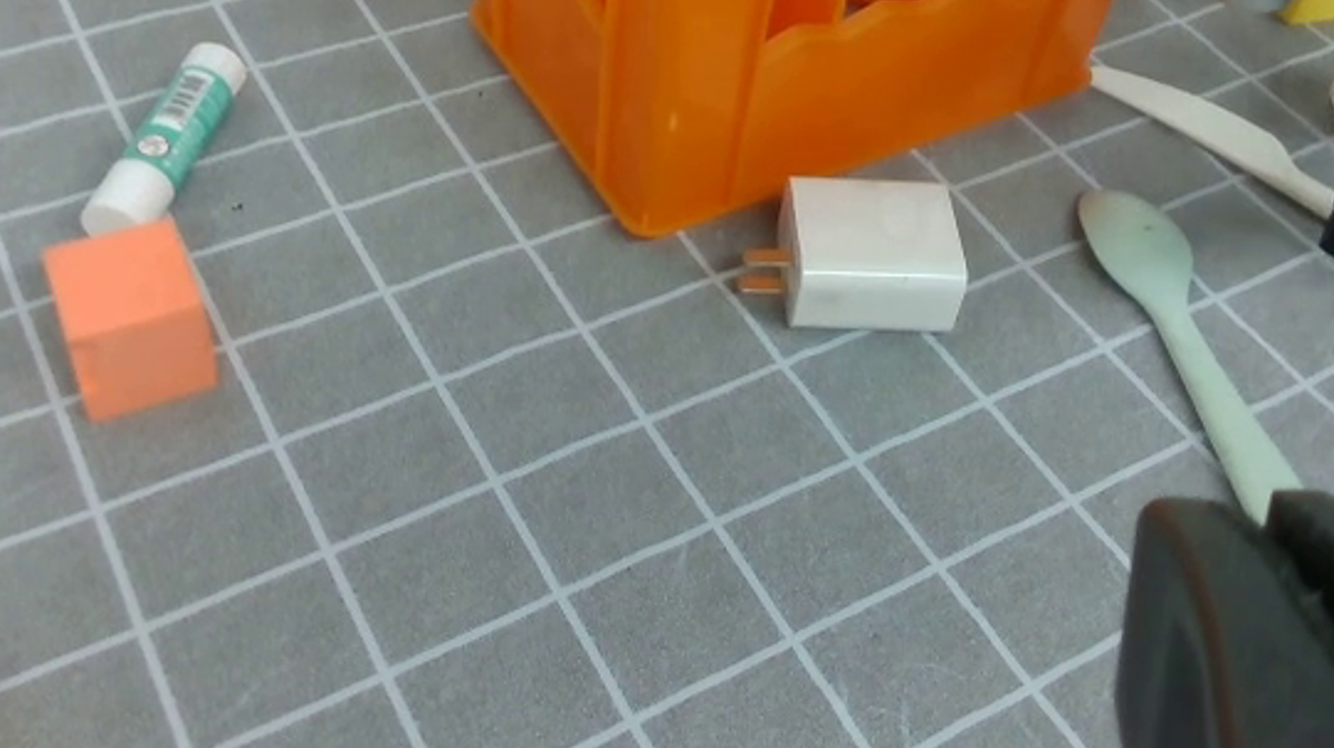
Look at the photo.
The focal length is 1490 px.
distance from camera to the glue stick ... 48.6 centimetres.
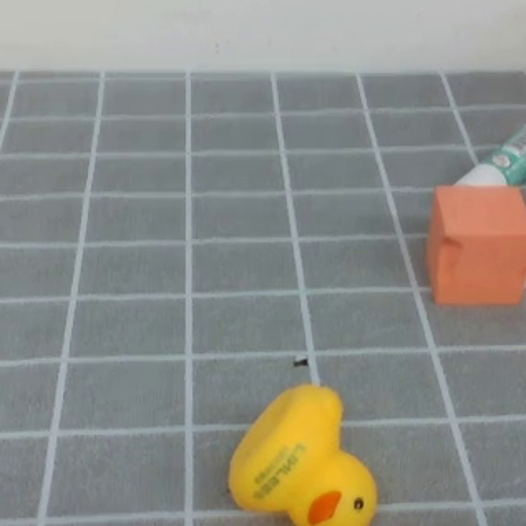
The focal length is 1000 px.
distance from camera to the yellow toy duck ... 32.4 centimetres.
